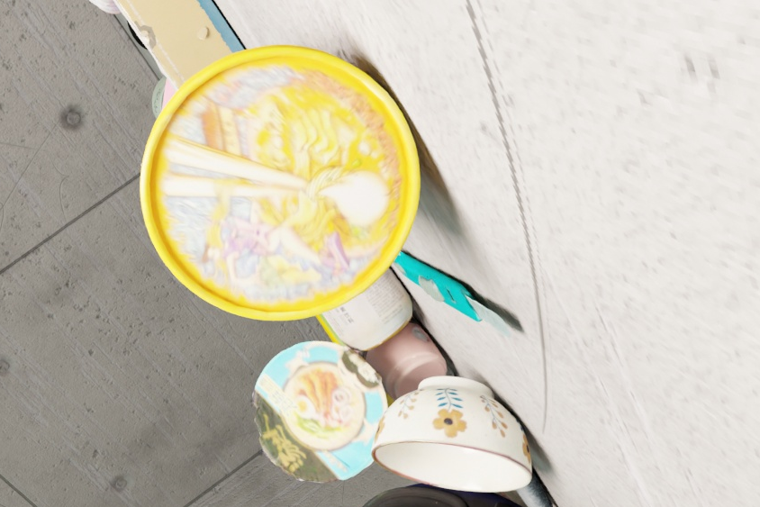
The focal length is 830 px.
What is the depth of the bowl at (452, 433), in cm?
61.0
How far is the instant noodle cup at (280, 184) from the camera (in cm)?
39.9
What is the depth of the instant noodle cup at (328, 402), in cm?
70.9
